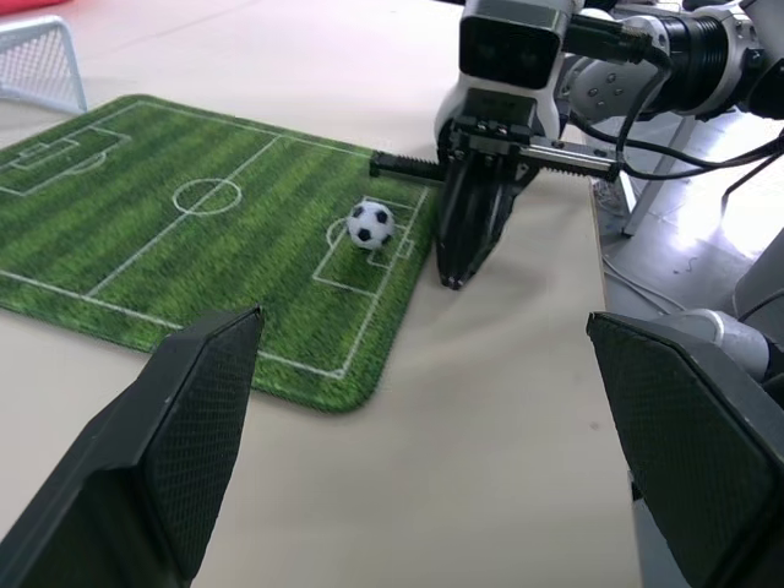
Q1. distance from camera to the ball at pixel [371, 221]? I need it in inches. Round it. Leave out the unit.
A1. 8

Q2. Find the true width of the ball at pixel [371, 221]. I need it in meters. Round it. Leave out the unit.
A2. 0.02

